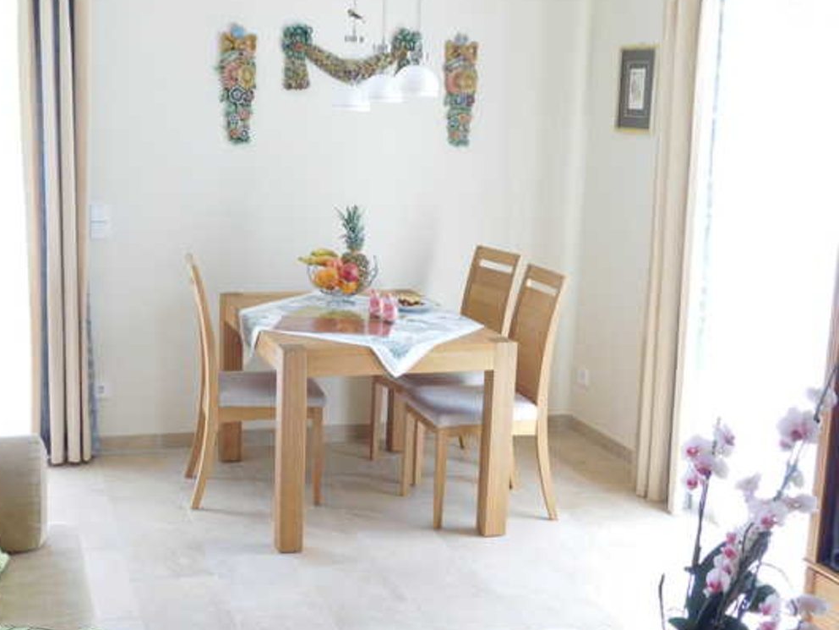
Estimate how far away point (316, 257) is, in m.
5.12
